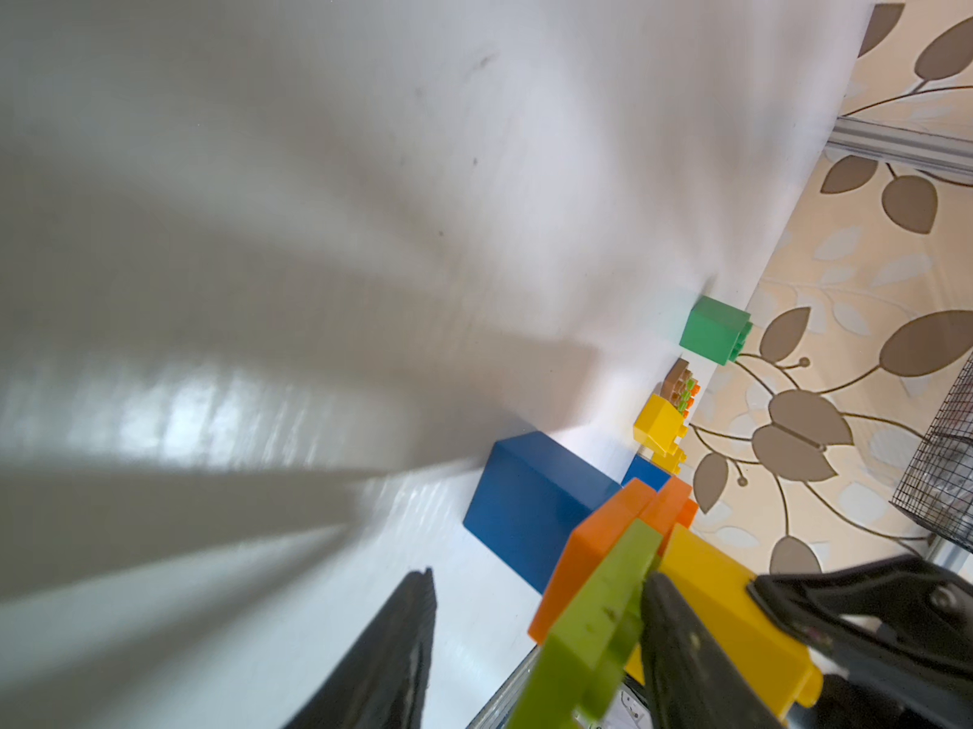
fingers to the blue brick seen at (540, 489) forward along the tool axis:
3cm
